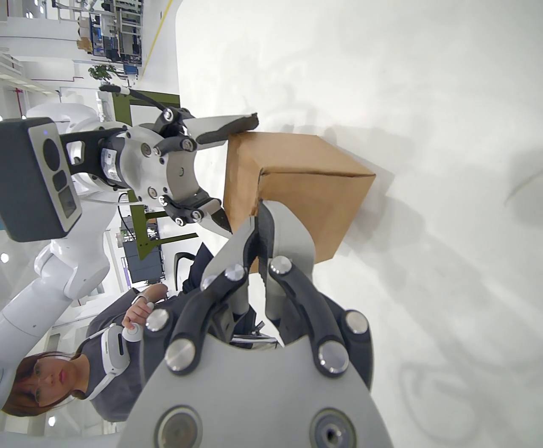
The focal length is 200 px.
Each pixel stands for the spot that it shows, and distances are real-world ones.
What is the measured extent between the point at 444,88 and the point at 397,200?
7.2 cm

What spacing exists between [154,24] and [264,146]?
195.93 inches

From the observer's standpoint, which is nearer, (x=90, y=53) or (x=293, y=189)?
(x=293, y=189)

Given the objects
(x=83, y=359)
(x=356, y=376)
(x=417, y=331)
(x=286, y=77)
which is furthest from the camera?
(x=83, y=359)

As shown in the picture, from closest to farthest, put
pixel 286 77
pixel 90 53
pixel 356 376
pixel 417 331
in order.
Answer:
1. pixel 356 376
2. pixel 417 331
3. pixel 286 77
4. pixel 90 53

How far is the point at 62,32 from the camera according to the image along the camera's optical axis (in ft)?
12.33

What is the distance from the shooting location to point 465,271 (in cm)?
11.3

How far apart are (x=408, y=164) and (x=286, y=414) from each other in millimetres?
149

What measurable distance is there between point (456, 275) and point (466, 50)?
0.13 metres

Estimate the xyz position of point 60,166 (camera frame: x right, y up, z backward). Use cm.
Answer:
(-12.7, 2.9, -11.7)

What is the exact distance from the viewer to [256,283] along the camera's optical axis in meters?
0.37

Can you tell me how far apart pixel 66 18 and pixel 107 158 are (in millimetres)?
6894

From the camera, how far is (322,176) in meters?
0.13

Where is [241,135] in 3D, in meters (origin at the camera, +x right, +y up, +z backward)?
(-0.020, 0.061, -0.158)

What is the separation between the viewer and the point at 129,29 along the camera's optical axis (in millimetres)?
4211

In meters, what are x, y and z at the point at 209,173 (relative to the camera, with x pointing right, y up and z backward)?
(-0.127, 0.089, -0.448)

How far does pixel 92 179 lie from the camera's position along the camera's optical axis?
192mm

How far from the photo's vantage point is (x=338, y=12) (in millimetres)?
150

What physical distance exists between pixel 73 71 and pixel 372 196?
730.3cm

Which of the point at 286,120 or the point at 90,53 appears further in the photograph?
the point at 90,53

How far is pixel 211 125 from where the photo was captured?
0.15 metres

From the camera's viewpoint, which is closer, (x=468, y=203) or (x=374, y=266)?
(x=468, y=203)

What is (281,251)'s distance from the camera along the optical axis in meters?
0.09
